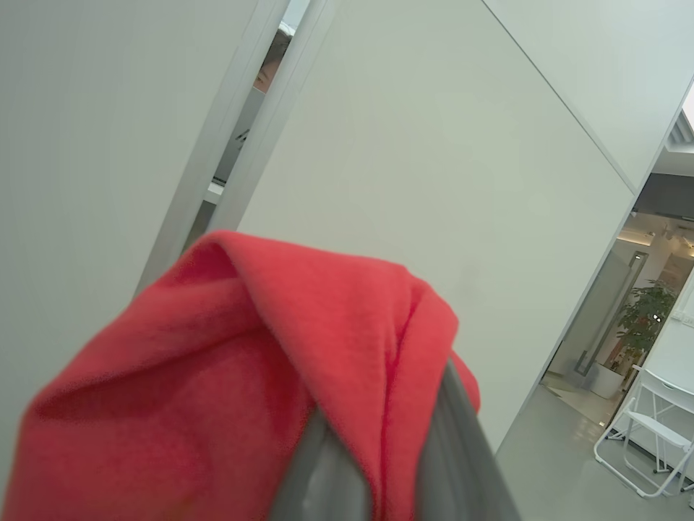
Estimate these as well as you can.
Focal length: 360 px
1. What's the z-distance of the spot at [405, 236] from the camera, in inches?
approx. 22.4 in
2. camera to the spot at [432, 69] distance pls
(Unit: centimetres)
approx. 47.7 cm
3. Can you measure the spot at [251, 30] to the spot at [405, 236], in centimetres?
approx. 34.3 cm
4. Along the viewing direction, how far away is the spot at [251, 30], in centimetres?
approx. 40.6 cm
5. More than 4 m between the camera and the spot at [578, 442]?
no
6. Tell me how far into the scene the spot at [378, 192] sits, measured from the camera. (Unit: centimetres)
approx. 51.8 cm
